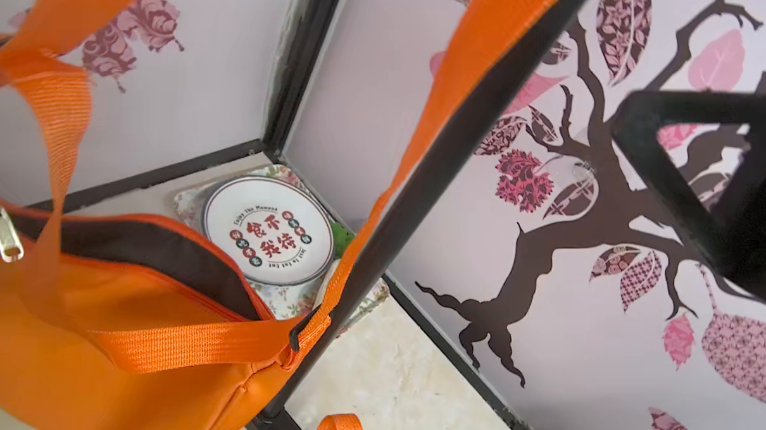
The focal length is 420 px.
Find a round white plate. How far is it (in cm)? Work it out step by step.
Pixel: (264, 222)
Opposite edges: (225, 184), (317, 276)
Apparent span = sqrt((317 - 225)^2 + (276 - 184)^2) = 130 px
Physical span: about 20.0 cm
Depth = focal length * physical span / apparent span = 420 * 20.0 / 130 = 64.6 cm
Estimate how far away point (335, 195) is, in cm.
82.9
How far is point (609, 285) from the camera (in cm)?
60.3
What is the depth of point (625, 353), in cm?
62.8
